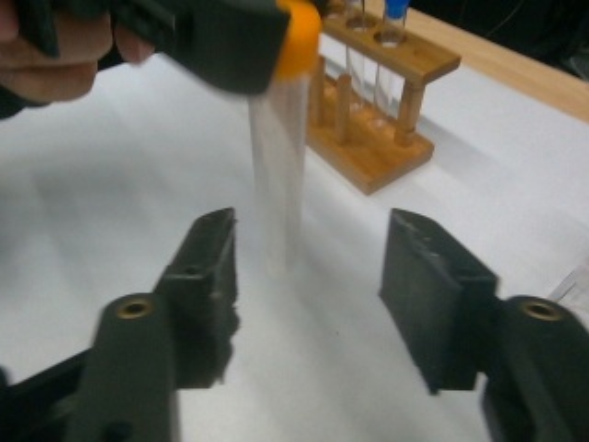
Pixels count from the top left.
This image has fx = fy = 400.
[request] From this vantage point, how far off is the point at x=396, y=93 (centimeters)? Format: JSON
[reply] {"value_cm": 38.3}
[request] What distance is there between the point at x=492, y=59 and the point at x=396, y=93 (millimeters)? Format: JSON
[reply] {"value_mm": 154}
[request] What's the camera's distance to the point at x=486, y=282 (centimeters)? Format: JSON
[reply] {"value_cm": 7.3}
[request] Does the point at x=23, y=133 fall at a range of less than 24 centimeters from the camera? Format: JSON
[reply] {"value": false}
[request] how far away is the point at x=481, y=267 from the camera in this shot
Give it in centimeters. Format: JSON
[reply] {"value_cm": 7.6}
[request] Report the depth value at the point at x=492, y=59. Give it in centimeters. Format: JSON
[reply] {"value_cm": 45.5}
